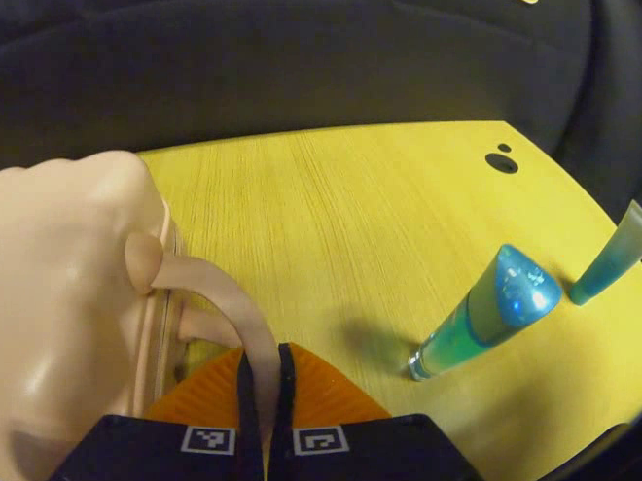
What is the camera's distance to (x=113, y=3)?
181 millimetres

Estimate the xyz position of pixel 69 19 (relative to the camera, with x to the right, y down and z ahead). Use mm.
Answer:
(-268, -271, 172)

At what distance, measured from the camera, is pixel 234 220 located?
0.318m

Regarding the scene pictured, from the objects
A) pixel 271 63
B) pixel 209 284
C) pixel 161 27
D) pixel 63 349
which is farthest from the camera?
pixel 271 63

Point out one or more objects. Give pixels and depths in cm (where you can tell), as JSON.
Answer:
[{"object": "suitcase", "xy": [24, 317], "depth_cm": 8.1}, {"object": "thin tube", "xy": [614, 254]}, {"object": "wooden counter", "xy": [328, 220], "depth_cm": 32.2}, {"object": "fat tube", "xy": [487, 311], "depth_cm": 12.2}]

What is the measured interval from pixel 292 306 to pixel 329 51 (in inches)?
12.97

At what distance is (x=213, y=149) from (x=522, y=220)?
427 millimetres

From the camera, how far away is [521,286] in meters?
0.108

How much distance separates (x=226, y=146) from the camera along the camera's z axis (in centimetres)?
39.8

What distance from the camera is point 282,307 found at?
0.839 ft

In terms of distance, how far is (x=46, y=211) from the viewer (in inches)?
4.69

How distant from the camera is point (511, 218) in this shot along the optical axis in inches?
13.57

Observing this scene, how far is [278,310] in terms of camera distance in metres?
0.253

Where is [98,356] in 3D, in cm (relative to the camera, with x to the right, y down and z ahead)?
(-9.0, 6.0, 10.1)

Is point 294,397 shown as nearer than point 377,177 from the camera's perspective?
Yes

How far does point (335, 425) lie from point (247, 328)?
6.0 centimetres

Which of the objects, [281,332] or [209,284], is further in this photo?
[281,332]

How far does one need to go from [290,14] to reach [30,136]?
0.406 m
